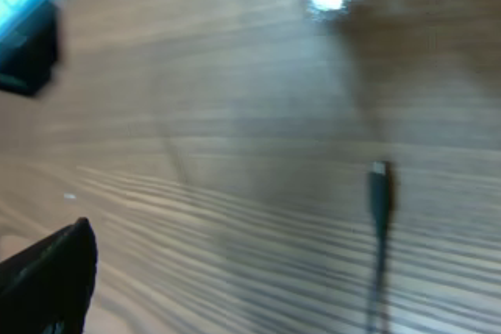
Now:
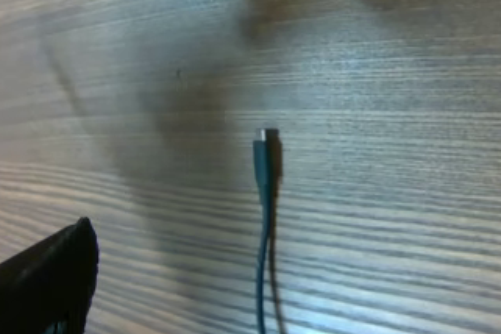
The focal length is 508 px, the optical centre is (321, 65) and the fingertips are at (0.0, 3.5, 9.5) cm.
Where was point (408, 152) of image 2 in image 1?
out of view
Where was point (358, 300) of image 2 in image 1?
out of view
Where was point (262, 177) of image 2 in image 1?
[375, 209]
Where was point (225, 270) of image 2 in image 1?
[334, 297]
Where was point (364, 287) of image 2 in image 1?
[480, 331]
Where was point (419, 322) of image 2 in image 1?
out of view
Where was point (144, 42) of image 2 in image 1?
[261, 71]
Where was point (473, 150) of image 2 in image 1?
out of view
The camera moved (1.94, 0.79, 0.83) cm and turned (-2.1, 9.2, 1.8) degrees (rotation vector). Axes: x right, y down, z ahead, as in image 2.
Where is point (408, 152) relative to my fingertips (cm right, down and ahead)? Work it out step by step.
Same point in image 1: out of view, so can't triangulate
Estimated depth: about 23.7 cm
Right of the camera = (x - centre x) * depth / focal length = (408 - 321) * 23.7 / 508 = 4.1 cm
Down from the camera = (y - centre y) * depth / focal length = (152 - 65) * 23.7 / 508 = 4.1 cm
Offset = (right, down, depth) - fingertips = (4.1, 4.1, 23.7) - (0.0, 3.5, 9.5) = (4.1, 0.6, 14.2) cm
Is that point where the fingertips would close? no
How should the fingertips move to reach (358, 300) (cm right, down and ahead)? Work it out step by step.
Same point in image 1: out of view, so can't triangulate
Estimated depth: about 24.6 cm
Right of the camera = (x - centre x) * depth / focal length = (358 - 321) * 24.6 / 508 = 1.8 cm
Down from the camera = (y - centre y) * depth / focal length = (300 - 65) * 24.6 / 508 = 11.4 cm
Offset = (right, down, depth) - fingertips = (1.8, 11.4, 24.6) - (0.0, 3.5, 9.5) = (1.8, 7.9, 15.1) cm
Is that point where the fingertips would close? no
